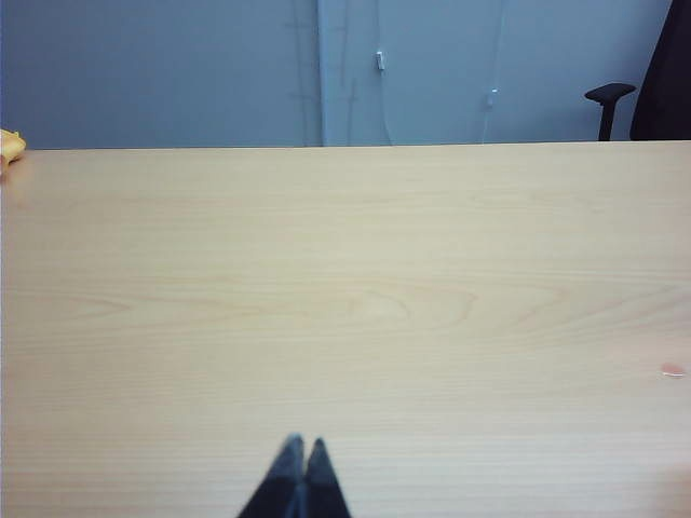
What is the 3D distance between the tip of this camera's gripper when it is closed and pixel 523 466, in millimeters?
203

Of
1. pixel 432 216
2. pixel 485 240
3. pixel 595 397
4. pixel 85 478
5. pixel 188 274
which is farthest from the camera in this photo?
pixel 432 216

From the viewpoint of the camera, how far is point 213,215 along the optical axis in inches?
20.41

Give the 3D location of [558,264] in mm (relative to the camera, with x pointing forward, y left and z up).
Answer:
(428, -177, -4)

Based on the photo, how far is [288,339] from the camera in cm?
34.7

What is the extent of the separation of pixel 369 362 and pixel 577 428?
0.421ft

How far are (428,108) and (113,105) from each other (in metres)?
1.152

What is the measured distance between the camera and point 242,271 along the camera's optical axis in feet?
1.392

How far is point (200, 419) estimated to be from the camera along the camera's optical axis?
0.287 meters

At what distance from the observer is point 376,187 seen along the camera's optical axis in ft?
1.904

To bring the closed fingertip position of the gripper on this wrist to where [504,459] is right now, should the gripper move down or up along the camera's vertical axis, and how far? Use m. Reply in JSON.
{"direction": "down", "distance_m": 0.068}

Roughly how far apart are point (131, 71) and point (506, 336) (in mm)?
1803

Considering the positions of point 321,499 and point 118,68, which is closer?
point 321,499

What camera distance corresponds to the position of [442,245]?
1.502 ft

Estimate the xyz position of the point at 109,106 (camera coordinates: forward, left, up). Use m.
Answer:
(1.796, 0.893, 0.562)

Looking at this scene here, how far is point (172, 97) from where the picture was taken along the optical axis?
5.873 ft

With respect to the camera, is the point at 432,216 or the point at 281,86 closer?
the point at 432,216

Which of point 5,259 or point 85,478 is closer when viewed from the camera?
point 85,478

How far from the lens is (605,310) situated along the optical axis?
372 millimetres

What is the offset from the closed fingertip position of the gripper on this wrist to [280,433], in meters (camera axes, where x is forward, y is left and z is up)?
(0.183, 0.033, -0.060)

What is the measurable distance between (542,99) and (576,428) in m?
1.787

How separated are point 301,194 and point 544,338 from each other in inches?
12.61

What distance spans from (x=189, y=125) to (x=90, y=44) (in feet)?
1.320

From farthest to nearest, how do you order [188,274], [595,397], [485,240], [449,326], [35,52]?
[35,52] > [485,240] > [188,274] > [449,326] > [595,397]

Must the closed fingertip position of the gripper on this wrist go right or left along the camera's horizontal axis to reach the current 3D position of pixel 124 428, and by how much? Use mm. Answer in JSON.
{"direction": "left", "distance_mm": 122}

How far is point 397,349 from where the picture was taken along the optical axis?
33.7 cm

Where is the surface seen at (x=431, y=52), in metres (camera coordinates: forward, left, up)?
(1.734, -0.270, 0.733)
